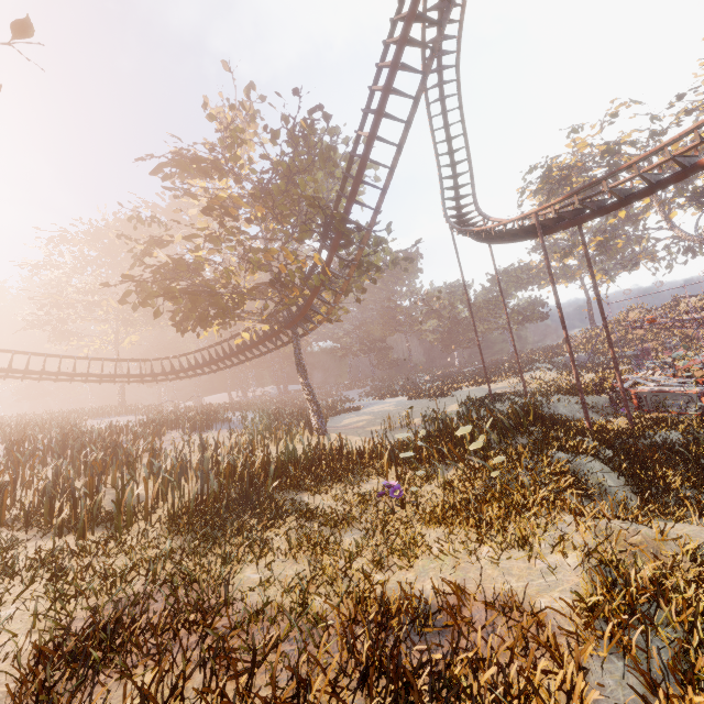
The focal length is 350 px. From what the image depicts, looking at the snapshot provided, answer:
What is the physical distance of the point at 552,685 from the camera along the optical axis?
330cm

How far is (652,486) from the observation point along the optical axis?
988 cm

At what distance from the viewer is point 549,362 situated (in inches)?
1623

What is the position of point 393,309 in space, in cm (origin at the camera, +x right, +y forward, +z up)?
(910, 7769, 935)

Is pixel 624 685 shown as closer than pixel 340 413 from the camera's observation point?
Yes

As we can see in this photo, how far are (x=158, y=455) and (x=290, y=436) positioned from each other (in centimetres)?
644

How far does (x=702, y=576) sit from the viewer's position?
193 inches

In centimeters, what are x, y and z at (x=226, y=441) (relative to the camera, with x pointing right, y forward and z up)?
(-712, 1991, -507)

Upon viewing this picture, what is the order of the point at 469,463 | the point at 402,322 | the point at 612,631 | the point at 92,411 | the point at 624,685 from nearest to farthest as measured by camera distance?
the point at 624,685, the point at 612,631, the point at 469,463, the point at 92,411, the point at 402,322

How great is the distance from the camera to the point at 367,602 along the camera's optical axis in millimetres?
4730

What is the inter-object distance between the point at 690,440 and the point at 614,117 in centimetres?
3874

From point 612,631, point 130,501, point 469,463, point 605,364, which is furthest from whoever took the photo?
point 605,364

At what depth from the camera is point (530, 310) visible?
239 ft

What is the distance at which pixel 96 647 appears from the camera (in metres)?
3.76

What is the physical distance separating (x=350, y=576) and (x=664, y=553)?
4935 millimetres

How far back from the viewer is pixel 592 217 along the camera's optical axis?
1363cm

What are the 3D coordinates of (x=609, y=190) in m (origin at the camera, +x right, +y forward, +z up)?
(9.01, 12.30, 5.63)

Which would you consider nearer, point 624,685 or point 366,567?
point 624,685

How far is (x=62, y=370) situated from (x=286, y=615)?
75.3 metres

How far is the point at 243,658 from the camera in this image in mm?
3875

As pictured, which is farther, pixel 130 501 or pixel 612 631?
pixel 130 501

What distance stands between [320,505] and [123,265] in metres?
52.2

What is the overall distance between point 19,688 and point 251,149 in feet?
81.2
